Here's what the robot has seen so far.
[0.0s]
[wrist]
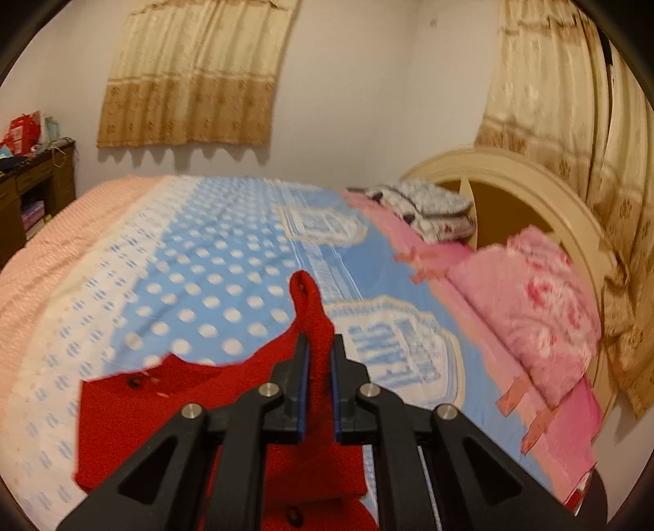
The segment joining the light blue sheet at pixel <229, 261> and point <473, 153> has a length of 129.9 cm.
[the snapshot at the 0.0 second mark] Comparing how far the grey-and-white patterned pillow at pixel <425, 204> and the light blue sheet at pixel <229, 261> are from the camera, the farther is the grey-and-white patterned pillow.
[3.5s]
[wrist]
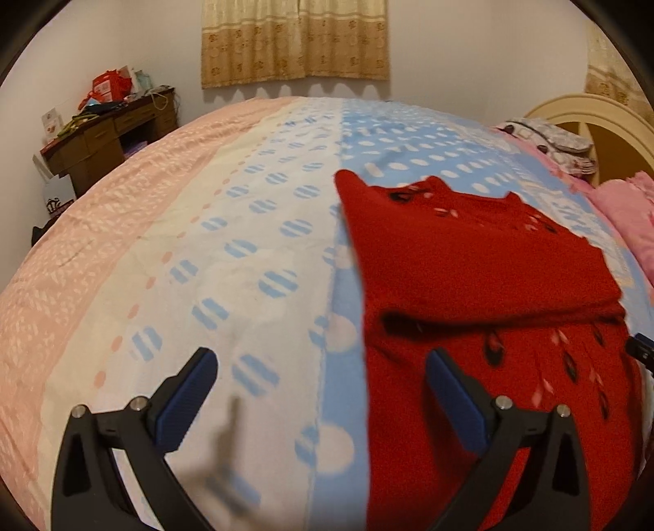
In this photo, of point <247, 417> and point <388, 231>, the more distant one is point <388, 231>.
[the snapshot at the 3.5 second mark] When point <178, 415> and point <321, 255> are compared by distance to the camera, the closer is point <178, 415>.
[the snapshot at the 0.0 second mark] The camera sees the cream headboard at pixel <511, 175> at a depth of 83.0 cm.
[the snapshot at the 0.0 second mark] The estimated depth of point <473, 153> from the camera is 102.9 cm.
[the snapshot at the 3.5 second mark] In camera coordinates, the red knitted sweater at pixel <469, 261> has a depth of 17.3 cm.
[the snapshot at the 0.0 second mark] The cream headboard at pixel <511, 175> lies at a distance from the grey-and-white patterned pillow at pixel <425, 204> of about 47.3 cm.
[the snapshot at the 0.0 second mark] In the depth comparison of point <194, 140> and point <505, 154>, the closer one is point <505, 154>.
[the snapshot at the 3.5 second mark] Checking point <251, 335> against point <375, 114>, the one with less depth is point <251, 335>.
